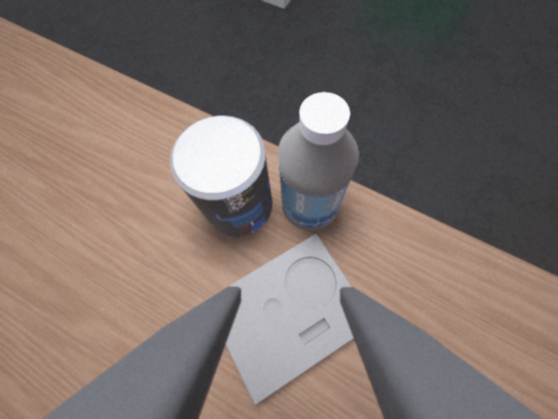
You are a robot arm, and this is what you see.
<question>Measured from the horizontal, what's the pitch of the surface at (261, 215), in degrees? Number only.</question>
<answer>90</answer>
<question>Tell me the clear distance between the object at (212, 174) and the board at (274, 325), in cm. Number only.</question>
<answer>3.6</answer>
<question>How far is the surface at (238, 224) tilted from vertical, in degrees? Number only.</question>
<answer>0</answer>
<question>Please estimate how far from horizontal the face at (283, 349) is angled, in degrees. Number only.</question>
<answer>0</answer>
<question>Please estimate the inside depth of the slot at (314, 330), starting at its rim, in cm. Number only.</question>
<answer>0.9</answer>
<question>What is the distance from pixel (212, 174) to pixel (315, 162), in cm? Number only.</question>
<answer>7.6</answer>
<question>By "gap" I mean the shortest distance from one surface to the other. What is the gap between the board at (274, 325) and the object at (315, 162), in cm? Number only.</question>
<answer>0.6</answer>
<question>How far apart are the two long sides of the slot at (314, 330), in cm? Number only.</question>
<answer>1.0</answer>
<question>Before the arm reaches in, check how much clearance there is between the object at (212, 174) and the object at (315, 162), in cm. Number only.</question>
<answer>1.0</answer>
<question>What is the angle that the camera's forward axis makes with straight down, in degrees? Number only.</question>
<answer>21</answer>
